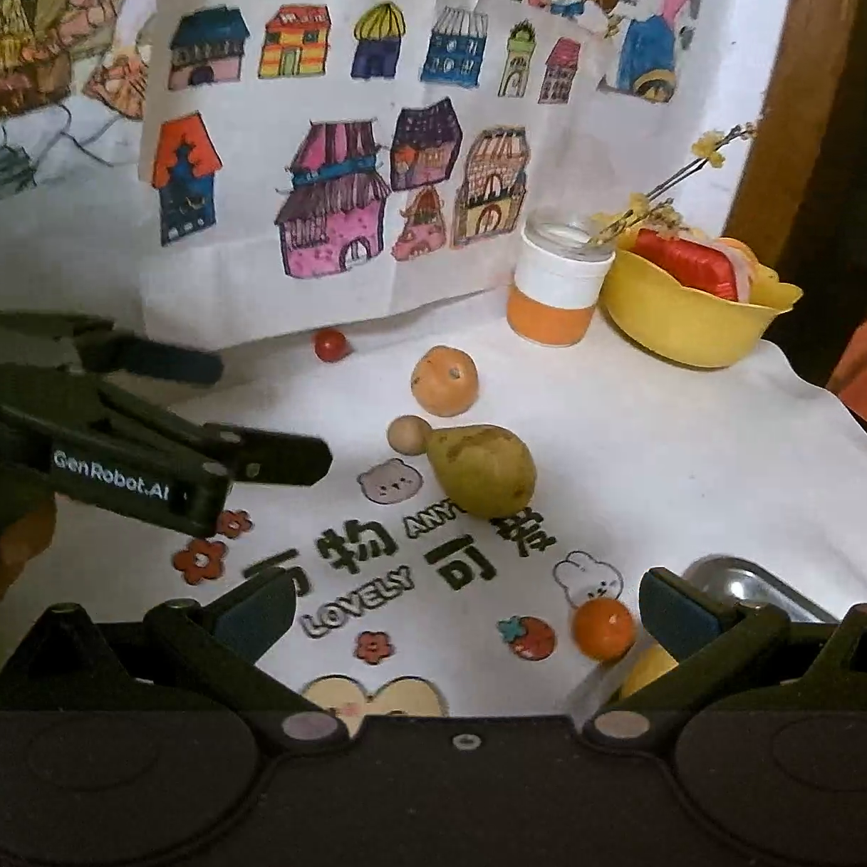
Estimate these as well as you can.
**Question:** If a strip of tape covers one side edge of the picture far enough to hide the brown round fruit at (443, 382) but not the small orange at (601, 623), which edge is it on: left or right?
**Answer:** left

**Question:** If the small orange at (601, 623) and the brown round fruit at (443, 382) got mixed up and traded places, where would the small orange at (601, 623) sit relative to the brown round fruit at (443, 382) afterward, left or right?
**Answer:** left

